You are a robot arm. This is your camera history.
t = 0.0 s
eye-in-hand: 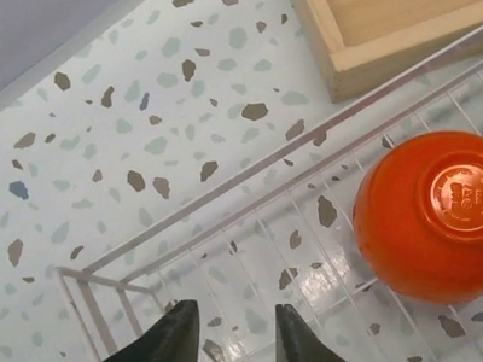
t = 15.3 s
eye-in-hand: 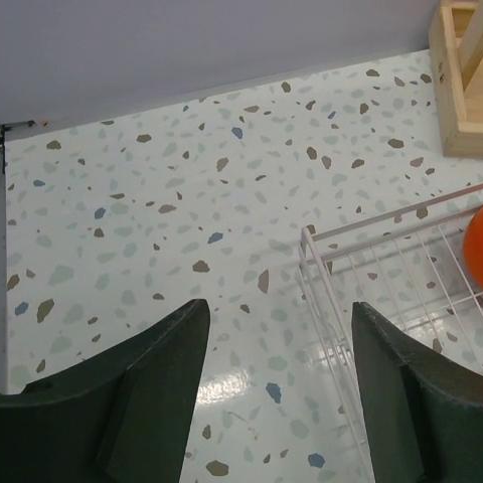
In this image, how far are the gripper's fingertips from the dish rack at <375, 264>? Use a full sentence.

The Euclidean distance from the gripper fingertips to the dish rack at <375, 264> is 31 centimetres.

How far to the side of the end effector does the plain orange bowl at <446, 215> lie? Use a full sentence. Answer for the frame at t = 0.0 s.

In the left-right direction, the plain orange bowl at <446, 215> is displaced from the claw by 11 centimetres to the right.

